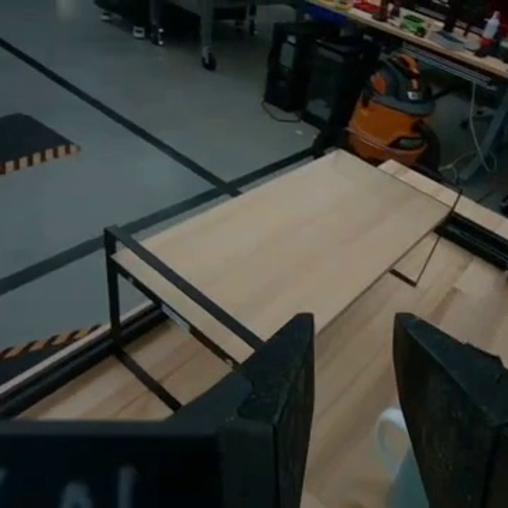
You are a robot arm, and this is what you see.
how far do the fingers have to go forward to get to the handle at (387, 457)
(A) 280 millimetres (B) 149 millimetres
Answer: (A)
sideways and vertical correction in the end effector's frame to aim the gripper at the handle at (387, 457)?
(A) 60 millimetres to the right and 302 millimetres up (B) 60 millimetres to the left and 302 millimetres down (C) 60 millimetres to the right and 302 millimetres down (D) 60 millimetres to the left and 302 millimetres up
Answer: (C)
